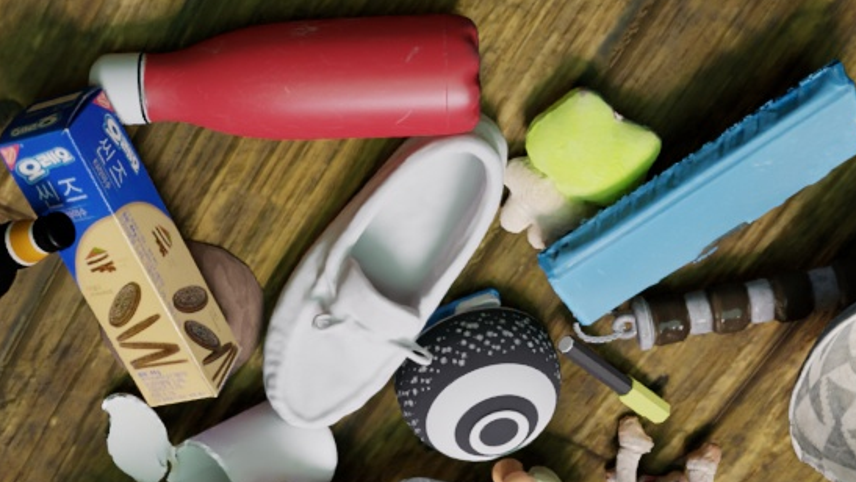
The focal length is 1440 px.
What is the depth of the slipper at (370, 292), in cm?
95.4
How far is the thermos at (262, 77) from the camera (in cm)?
88.4
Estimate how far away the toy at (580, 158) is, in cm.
96.1
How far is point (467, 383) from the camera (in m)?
0.99
